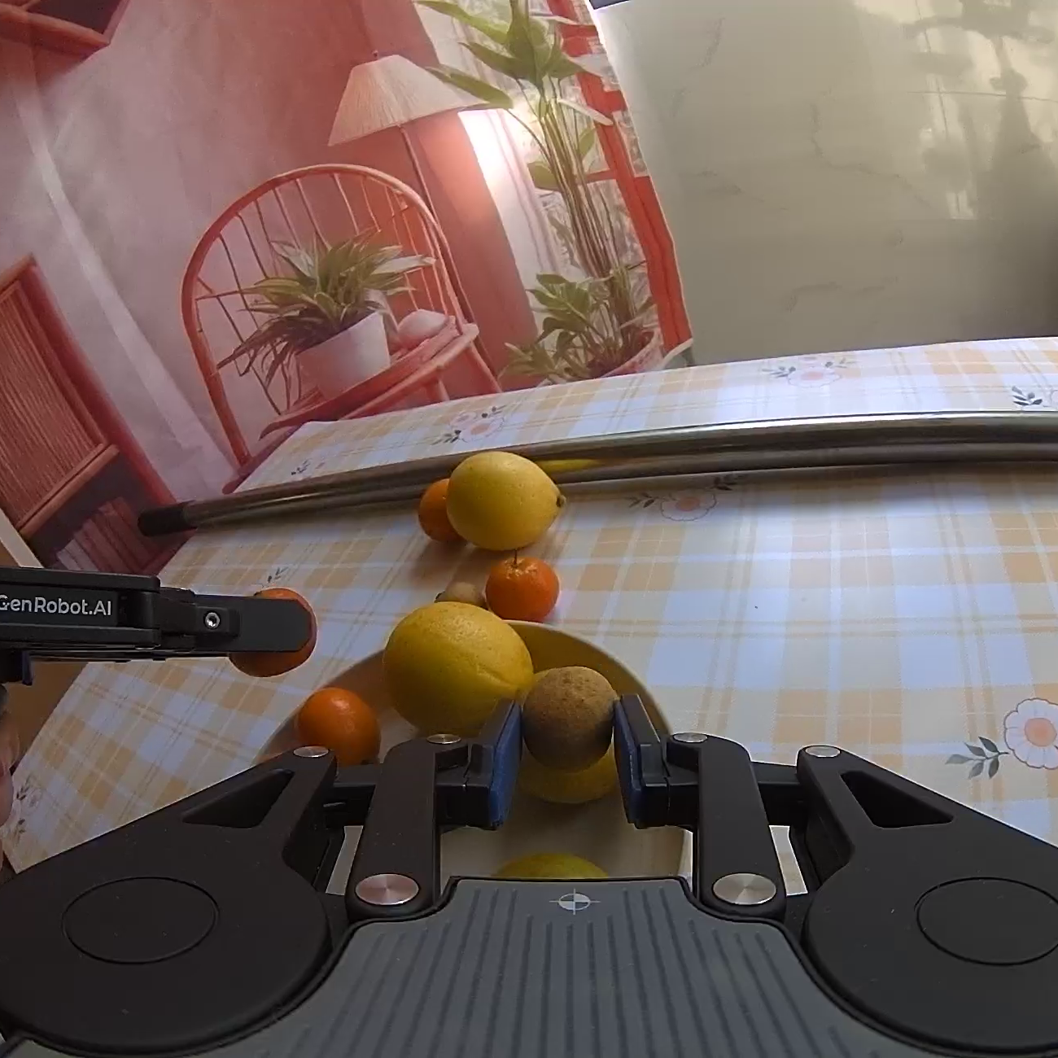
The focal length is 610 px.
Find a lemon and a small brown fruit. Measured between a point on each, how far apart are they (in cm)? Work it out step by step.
Lemon: at (452, 659), depth ~ 22.1 cm
Small brown fruit: at (570, 703), depth ~ 13.2 cm
Difference across the image ~ 4.3 cm
Depth difference = 22.1 - 13.2 = 8.9 cm
Straight-line distance = sqrt(difference across the image**2 + depth difference**2) = sqrt(4.3**2 + 8.9**2) = 9.9 cm
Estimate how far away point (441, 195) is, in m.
0.784
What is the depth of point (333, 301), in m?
0.746
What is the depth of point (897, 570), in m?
0.245
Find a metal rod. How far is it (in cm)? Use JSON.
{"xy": [954, 435], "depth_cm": 26.6}
